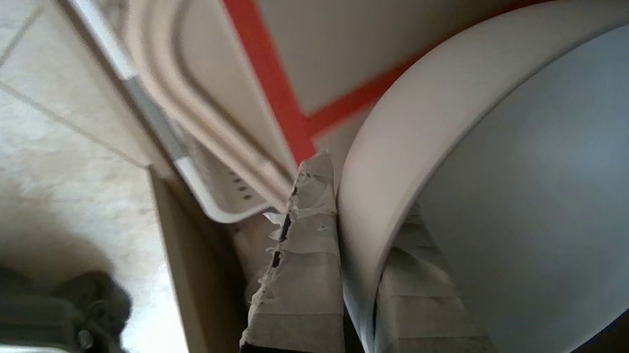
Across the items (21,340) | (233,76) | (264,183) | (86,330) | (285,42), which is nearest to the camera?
(285,42)

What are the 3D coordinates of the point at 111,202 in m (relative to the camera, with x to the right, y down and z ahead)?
(-0.314, 0.041, 0.637)

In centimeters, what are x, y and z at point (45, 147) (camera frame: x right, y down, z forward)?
(-36.8, -4.0, 56.5)

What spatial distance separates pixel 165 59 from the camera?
0.21m

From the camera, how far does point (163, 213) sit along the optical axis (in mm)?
471

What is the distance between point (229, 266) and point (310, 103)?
0.45 meters

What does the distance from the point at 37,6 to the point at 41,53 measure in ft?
0.18

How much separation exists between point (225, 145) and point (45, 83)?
0.42 meters

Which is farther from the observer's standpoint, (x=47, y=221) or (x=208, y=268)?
(x=47, y=221)

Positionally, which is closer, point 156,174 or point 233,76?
point 233,76

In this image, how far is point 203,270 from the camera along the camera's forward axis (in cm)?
45.1

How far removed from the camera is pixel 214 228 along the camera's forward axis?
570 millimetres

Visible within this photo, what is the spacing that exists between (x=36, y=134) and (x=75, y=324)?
10.27 inches

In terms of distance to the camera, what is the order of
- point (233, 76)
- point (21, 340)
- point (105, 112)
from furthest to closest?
point (105, 112), point (21, 340), point (233, 76)

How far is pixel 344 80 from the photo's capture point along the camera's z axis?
15.2cm

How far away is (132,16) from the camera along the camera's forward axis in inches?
8.13

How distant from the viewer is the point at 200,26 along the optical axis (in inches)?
8.25

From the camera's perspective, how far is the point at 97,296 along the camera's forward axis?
0.59 meters

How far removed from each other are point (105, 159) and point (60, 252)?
0.17 meters

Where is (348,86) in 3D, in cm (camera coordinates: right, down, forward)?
(1.2, -3.3, 15.5)

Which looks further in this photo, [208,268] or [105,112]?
[105,112]

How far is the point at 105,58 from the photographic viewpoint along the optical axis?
453 millimetres

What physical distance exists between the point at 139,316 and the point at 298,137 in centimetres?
73.1
